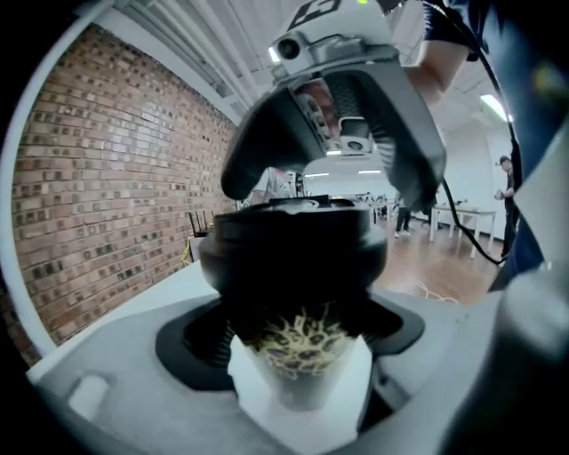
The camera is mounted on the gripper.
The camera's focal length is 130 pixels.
Query: Tell me the distance between the camera and point 194,191. Answer in centimetres. A rough figure will do. Spell it out.
Result: One hundred eleven centimetres.
Query: Depth difference? point 170,234 vs. point 356,133. Answer in centimetres. A rough figure will do. Spell it out.
Result: Seventy-four centimetres.
Query: Estimate the distance that separates point 343,139 and point 194,191. Answer in centimetres. A rough figure will do. Spell it out.
Result: One hundred forty-one centimetres.
Query: Quick one: depth of point 222,199 (centimetres)? A rough figure will do. Spell it out.
Result: One hundred fifty-five centimetres.
